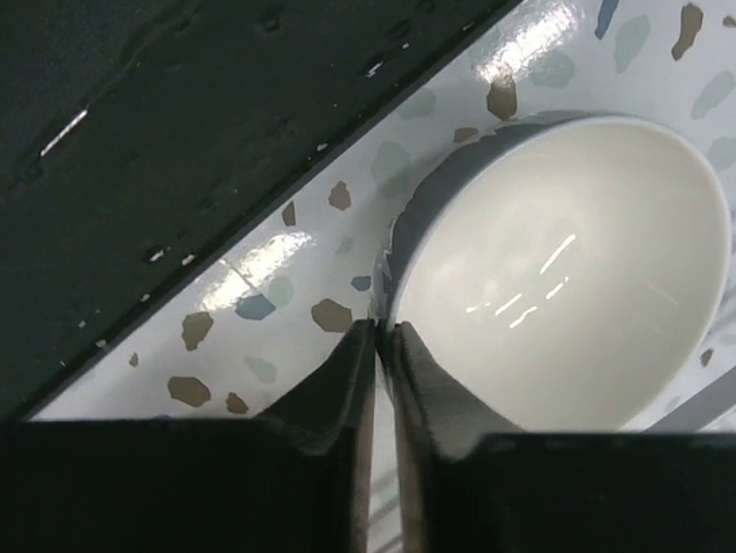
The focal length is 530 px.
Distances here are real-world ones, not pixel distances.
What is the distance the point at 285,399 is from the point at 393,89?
5.22 inches

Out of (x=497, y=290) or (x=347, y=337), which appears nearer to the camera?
(x=347, y=337)

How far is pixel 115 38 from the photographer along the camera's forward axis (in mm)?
169

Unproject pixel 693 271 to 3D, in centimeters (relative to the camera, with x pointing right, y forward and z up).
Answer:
(10.7, 17.0, 0.2)

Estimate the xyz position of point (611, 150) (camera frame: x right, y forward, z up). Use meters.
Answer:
(0.076, 0.163, 0.039)

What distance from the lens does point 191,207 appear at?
0.196m

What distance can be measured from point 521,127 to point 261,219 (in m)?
0.101

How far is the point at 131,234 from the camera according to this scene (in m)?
0.198

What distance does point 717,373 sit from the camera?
0.856ft

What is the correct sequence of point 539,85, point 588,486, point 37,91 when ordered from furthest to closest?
point 539,85 → point 37,91 → point 588,486

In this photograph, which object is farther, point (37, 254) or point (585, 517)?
point (37, 254)

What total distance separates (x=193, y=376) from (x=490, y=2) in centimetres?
18.7

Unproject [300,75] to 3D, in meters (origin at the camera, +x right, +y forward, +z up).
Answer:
(-0.023, 0.181, 0.069)

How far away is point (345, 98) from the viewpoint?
0.614ft

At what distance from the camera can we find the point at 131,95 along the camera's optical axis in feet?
0.581

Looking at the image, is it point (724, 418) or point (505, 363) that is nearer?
point (505, 363)

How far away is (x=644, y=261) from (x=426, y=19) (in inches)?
4.44

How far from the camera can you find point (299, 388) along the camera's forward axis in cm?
9.6

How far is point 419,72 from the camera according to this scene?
187 mm

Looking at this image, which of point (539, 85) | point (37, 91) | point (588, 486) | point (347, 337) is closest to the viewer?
point (588, 486)

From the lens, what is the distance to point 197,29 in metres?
0.171

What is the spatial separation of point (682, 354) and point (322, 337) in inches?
5.36

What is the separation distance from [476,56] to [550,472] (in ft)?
0.584
